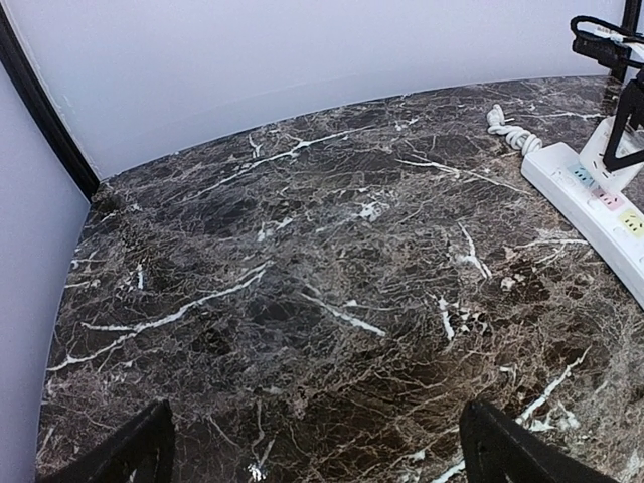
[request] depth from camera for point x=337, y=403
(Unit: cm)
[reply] The camera is 24.1 cm from point x=337, y=403.
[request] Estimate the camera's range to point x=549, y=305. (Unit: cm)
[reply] Somewhere near 25.4 cm.
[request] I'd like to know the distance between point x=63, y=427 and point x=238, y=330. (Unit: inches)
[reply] Best guess: 8.5 in.
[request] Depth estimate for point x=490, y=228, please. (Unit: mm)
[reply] 320 mm, roughly.
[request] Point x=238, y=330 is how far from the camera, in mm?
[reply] Around 295 mm.
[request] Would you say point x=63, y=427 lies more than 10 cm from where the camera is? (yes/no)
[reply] yes
